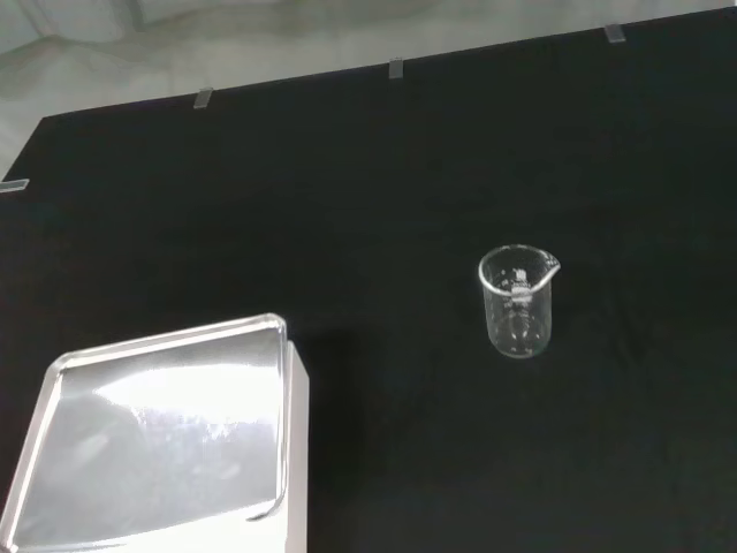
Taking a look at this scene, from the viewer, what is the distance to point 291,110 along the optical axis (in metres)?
0.882

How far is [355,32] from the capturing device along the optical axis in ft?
3.741

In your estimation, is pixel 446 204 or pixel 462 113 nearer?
pixel 446 204

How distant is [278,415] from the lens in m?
0.471

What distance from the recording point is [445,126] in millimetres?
798

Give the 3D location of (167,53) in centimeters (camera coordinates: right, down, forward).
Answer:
(-34.9, -38.4, 121.2)

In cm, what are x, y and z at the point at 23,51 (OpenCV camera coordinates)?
(-61.0, -39.7, 124.4)

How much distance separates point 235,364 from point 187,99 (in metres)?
0.557

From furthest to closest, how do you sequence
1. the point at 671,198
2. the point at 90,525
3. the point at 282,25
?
1. the point at 282,25
2. the point at 671,198
3. the point at 90,525

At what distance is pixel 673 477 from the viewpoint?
47.0 cm

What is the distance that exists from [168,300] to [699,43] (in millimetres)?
657

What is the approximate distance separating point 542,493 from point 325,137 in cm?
49.6

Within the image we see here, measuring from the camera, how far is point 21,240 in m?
0.795

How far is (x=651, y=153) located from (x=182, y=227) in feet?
1.597

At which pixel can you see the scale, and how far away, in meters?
[161,445], 0.472 meters

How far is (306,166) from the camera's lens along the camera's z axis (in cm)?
79.3

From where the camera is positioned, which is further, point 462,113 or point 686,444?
point 462,113

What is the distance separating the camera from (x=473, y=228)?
67.2cm
